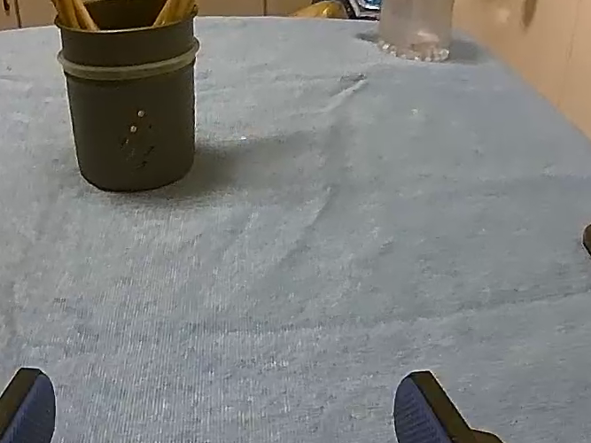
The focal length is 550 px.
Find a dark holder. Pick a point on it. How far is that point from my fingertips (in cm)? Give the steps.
Where the fingertips would meet: pixel (226, 381), depth ≈ 12.9 cm
Dark holder: pixel (128, 73), depth ≈ 27.3 cm
Ahead = object depth - fingertip depth = 27.3 - 12.9 = 14.4 cm
Right of the fingertips ≈ -5.0 cm
Down from the fingertips ≈ -11.8 cm
Straight-line distance = sqrt(ahead^2 + right^2 + down^2) = sqrt(14.4^2 + (-5.0)^2 + (-11.8)^2) = 19.3 cm
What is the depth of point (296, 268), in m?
0.264
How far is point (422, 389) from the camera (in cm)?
10.3
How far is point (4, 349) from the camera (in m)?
0.222
